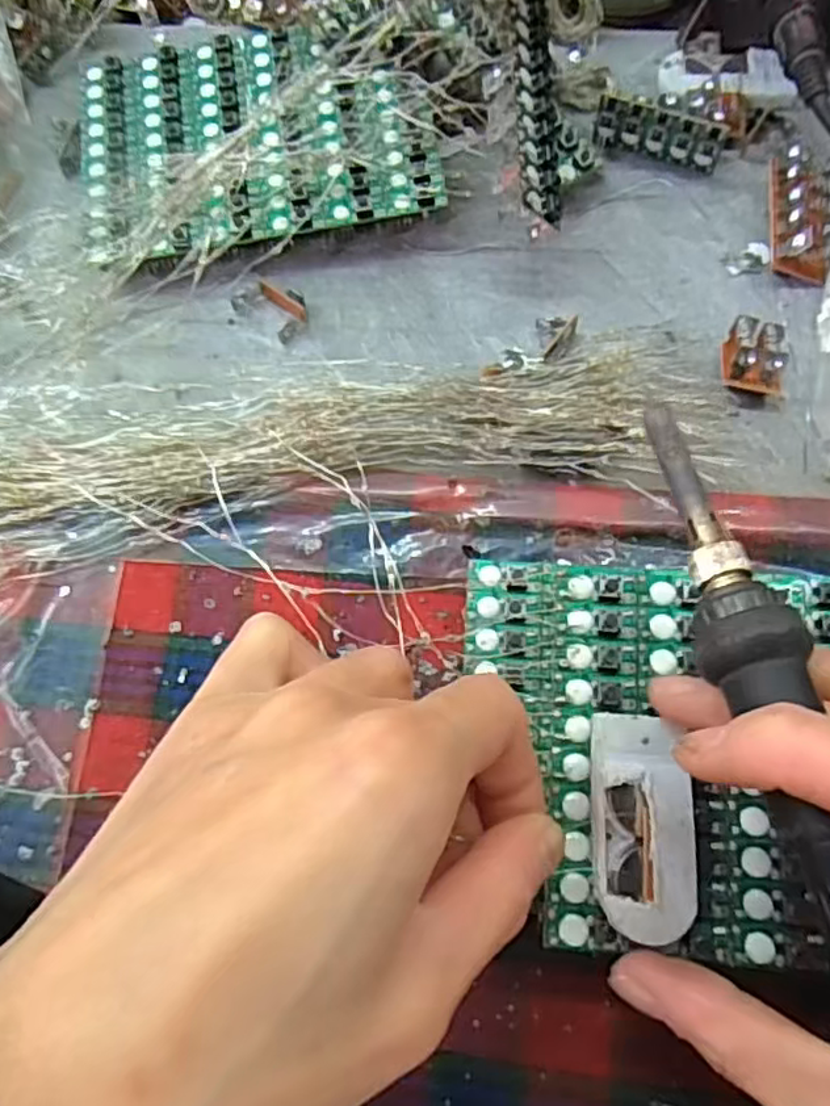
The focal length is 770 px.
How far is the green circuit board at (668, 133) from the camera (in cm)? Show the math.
Endpoints: (595, 117), (724, 146)
True size ≈ 4.8 cm
Apparent size = √((724 - 595)² + (146 - 117)²) = 132 px
Distance = focal length · true size / apparent size = 770 · 4.8 / 132 = 28.0 cm
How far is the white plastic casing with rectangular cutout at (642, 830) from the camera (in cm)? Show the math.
Endpoints: (637, 716), (648, 948)
True size ≈ 5.5 cm
Apparent size = √((648 - 637)² + (948 - 716)²) = 232 px
Distance = focal length · true size / apparent size = 770 · 5.5 / 232 = 18.3 cm
